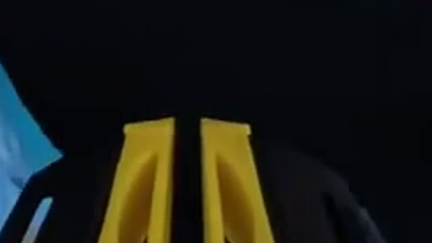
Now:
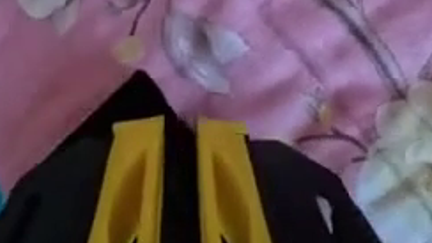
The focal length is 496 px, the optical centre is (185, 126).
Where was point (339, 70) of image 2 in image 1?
out of view
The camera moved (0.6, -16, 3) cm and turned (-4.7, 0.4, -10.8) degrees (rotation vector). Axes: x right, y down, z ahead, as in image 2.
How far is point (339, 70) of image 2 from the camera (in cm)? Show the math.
In image 1: out of view, so can't triangulate
Depth: about 23.5 cm
